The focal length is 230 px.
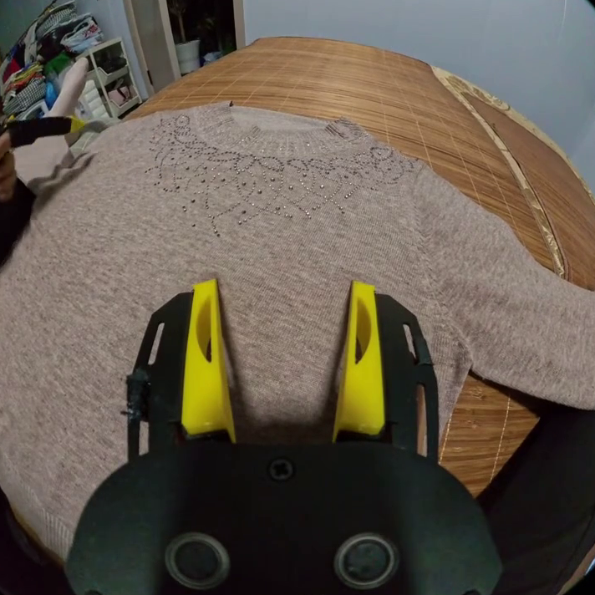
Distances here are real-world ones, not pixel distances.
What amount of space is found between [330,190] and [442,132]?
0.323 m

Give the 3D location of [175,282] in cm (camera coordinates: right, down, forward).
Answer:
(-9.8, -1.2, 17.4)

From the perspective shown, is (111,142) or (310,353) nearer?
(310,353)

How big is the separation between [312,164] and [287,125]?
0.102 m

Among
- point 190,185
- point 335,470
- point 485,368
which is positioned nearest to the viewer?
point 335,470

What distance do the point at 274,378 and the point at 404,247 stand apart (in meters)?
0.156

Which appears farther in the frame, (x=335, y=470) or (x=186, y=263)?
(x=186, y=263)

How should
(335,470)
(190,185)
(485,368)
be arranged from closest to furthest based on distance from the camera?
(335,470), (485,368), (190,185)

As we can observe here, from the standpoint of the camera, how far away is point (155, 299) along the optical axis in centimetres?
16.7

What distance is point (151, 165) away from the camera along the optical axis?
0.230 m

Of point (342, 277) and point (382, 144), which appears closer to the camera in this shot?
point (342, 277)

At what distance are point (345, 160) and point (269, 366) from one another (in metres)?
0.238

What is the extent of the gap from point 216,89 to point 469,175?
49.0 cm

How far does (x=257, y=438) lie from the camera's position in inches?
5.35

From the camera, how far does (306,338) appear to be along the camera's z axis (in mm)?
164

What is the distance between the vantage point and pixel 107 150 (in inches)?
9.61

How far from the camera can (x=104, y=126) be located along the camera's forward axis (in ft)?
1.362

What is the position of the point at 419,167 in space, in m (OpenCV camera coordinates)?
(0.155, -0.161, 0.246)

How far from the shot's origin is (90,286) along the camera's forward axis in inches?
6.55

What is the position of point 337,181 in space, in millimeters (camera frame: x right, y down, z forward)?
(43, -121, 226)

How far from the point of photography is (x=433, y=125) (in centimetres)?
33.0

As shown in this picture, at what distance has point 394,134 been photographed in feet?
0.964

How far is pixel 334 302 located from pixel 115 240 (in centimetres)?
21.9
